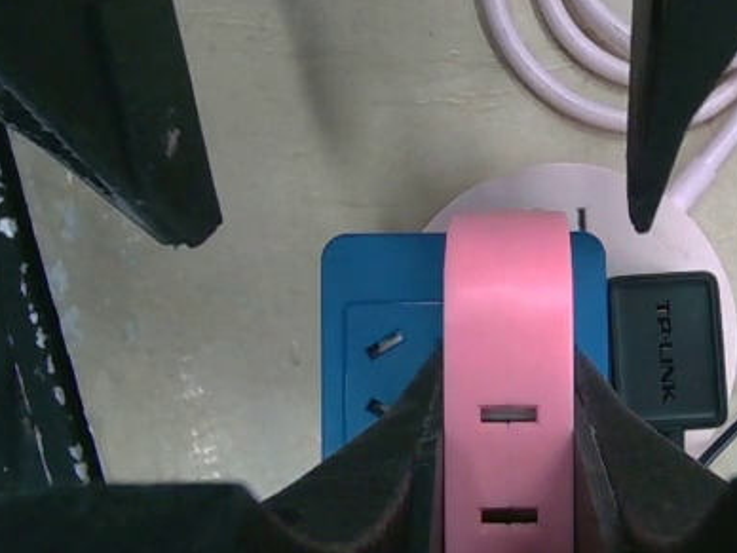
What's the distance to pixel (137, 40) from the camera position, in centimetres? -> 16 cm
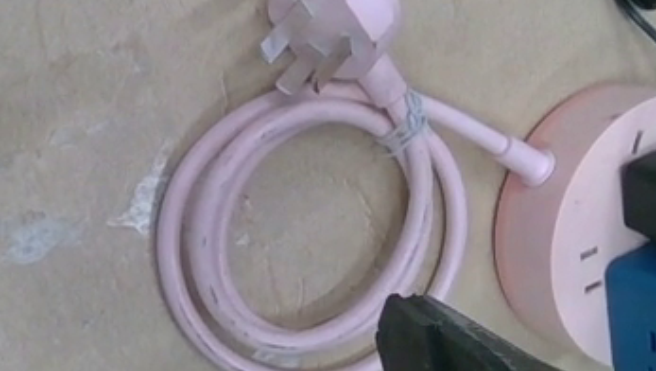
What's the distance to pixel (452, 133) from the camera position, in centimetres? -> 29 cm
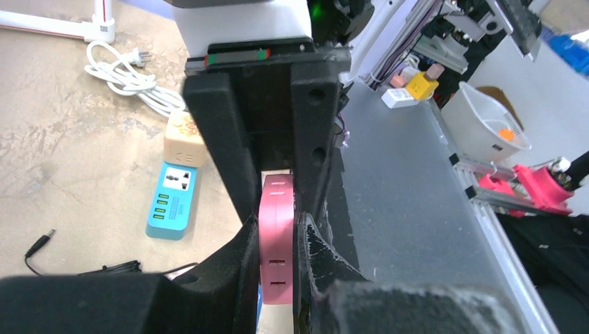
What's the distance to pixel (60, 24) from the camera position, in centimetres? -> 50 cm
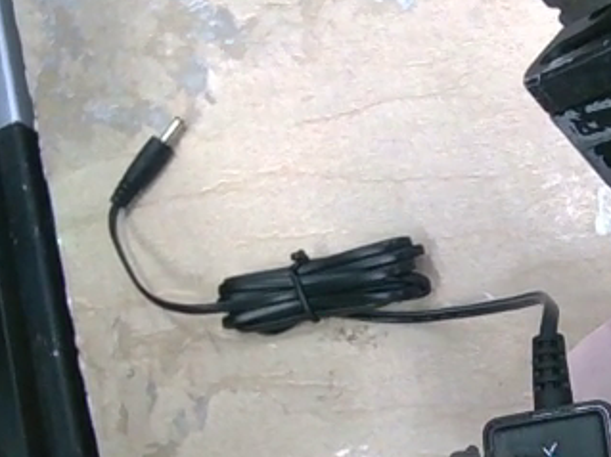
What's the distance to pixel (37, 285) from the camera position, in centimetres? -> 30 cm
